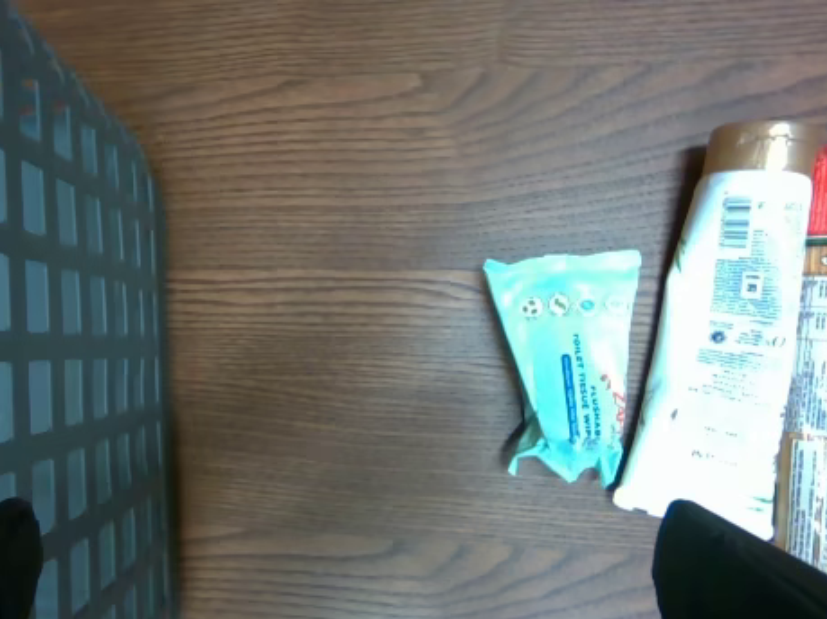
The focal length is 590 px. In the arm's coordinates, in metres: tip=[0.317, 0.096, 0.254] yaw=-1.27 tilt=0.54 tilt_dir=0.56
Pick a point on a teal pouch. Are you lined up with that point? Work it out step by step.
Teal pouch: at (561, 296)
Where the gripper would land: (399, 408)
Error right in the picture ~ 0.088 m
Error up in the picture ~ 0.065 m
Picture right, in the arm's axes = (cos(yaw), sin(yaw)) = (cos(-1.27), sin(-1.27)) = (0.296, -0.955)
Picture up, in the arm's axes = (-sin(yaw), cos(yaw)) = (0.955, 0.296)
Move = error right * picture right + error up * picture up = 0.088 * (0.296, -0.955) + 0.065 * (0.955, 0.296) = (0.088, -0.065) m
Target = tip + move = (0.317, 0.096) + (0.088, -0.065) = (0.405, 0.031) m
Length of the move = sqrt(0.088**2 + (-0.065)**2) = 0.109 m
Lined up (within 0.02 m)? 0.109 >= 0.02, so no
